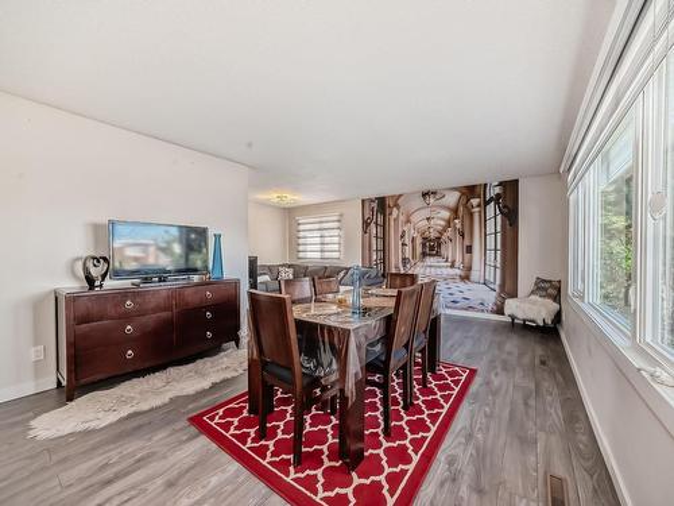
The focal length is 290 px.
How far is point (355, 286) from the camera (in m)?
2.174
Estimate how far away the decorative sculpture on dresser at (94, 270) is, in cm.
258.6
